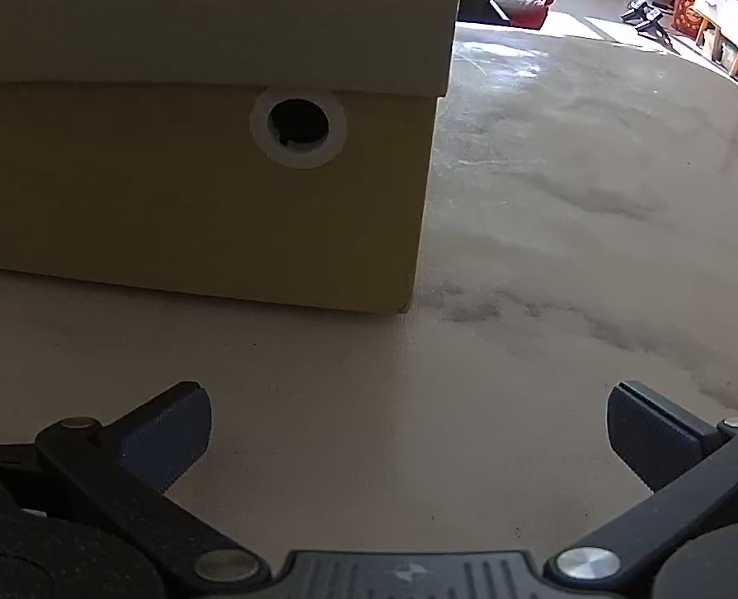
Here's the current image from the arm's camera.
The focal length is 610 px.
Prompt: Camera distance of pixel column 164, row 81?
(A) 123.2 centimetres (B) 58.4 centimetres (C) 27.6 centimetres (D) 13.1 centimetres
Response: D

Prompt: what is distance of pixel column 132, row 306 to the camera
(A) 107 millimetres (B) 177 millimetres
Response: B

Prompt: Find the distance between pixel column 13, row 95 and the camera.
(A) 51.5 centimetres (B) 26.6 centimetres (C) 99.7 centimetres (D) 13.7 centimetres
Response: D

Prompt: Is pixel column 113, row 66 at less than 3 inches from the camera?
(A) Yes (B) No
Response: B

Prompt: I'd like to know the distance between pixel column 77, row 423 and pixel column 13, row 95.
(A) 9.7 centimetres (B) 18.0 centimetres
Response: A

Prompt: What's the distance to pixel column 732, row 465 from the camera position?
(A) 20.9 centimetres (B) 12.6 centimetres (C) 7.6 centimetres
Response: C

